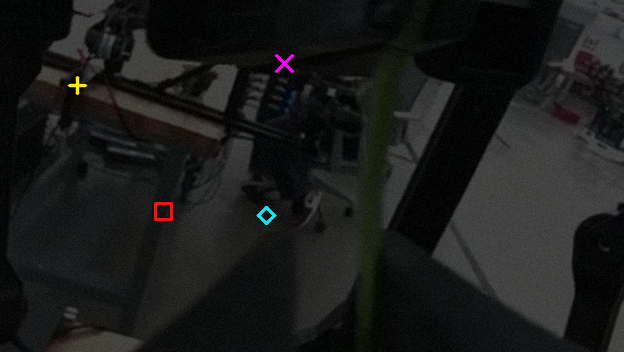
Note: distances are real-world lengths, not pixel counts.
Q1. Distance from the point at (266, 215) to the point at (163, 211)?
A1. Close to 5.0 feet.

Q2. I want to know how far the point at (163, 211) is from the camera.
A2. Around 5.3 feet.

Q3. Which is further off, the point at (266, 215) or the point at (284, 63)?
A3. That's the point at (266, 215).

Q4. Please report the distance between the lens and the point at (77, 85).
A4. Close to 4.8 feet.

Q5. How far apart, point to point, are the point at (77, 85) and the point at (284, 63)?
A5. Somewhere around 4.9 feet.

